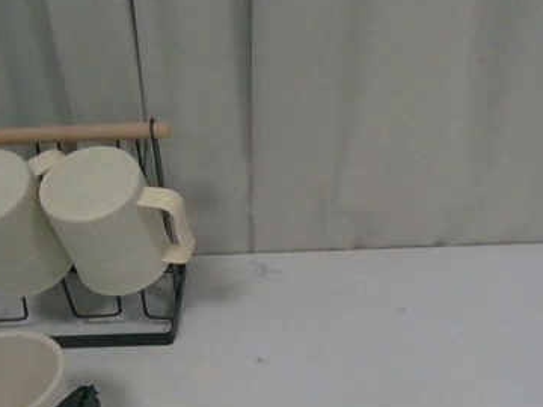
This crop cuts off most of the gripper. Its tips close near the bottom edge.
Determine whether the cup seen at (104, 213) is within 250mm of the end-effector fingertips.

No.

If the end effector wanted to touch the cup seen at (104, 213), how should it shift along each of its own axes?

Left: 124mm, down: 115mm and forward: 300mm.

